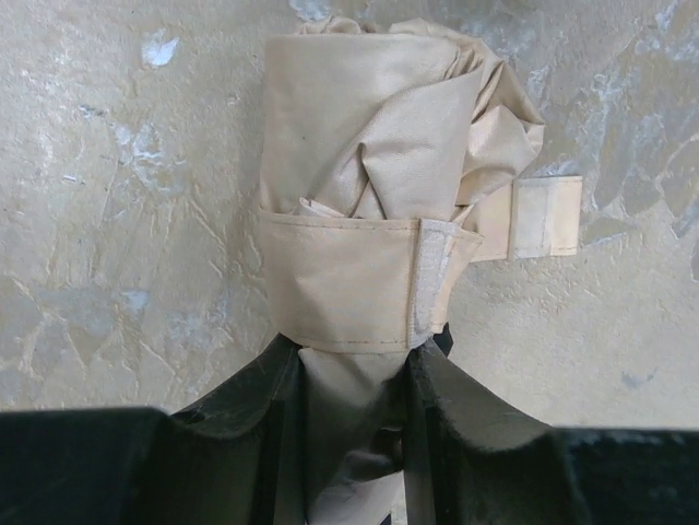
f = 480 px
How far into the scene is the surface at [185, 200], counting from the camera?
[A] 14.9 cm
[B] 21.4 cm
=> [A]
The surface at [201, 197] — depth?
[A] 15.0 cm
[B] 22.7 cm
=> [A]
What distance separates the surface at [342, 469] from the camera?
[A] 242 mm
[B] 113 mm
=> [B]
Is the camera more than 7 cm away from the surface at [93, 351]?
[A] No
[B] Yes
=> [B]
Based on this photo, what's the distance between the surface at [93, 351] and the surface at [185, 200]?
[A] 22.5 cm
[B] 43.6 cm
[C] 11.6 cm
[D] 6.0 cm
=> [D]
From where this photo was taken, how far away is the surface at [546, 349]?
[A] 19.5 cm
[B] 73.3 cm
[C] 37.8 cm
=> [A]
